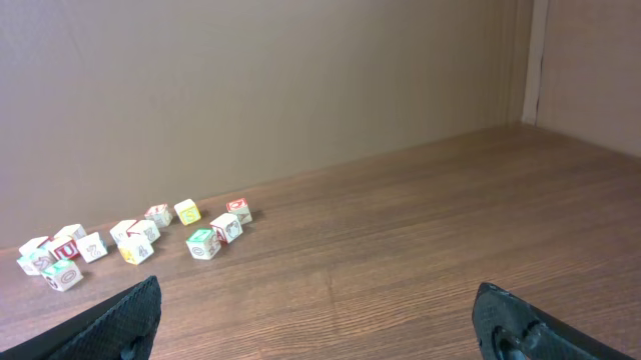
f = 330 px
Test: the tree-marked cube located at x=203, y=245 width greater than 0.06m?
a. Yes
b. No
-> b.
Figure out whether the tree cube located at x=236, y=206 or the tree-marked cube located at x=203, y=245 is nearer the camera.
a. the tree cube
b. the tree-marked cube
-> b.
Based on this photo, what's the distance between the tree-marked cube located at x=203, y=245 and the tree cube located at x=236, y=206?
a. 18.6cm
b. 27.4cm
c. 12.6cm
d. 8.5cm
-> d.
